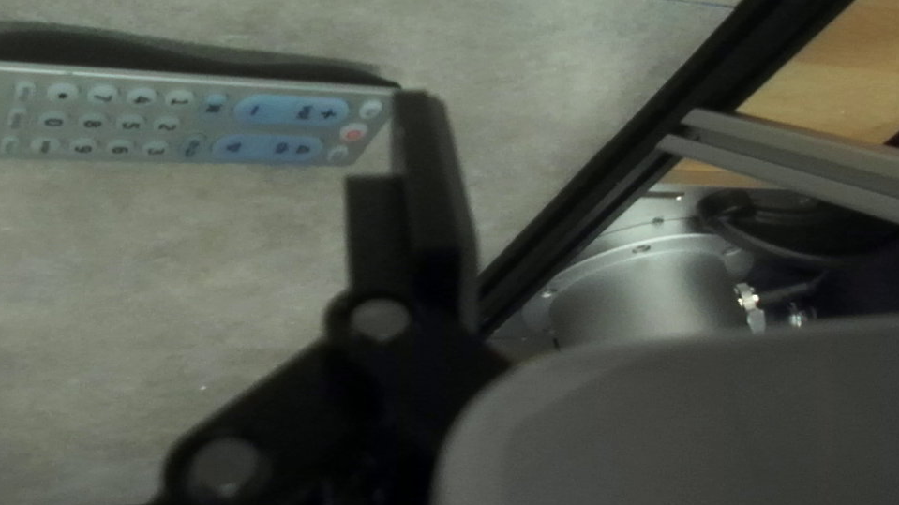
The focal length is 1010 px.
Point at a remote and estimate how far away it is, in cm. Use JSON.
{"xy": [48, 95], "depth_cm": 30.3}
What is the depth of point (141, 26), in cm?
32.5
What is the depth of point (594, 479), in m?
0.075
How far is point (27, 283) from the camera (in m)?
0.459
